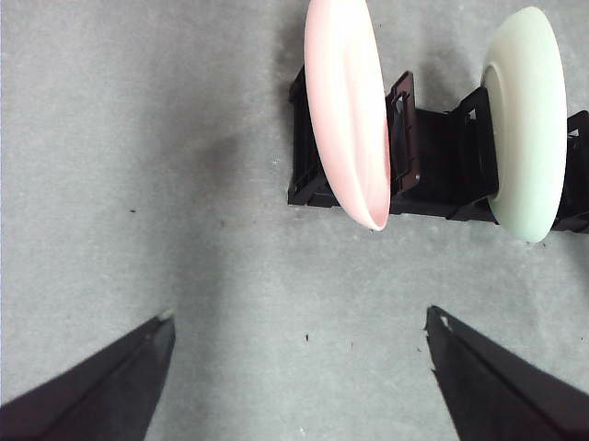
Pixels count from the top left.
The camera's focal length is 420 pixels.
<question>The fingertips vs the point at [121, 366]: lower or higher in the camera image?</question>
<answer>In the camera image, the fingertips appear higher than the point at [121, 366].</answer>
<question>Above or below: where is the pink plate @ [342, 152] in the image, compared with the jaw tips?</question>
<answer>In the image, the pink plate @ [342, 152] is above the jaw tips.</answer>
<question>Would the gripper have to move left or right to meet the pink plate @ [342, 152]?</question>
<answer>I'm going with right.</answer>
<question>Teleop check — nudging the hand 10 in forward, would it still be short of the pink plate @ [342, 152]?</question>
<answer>no</answer>
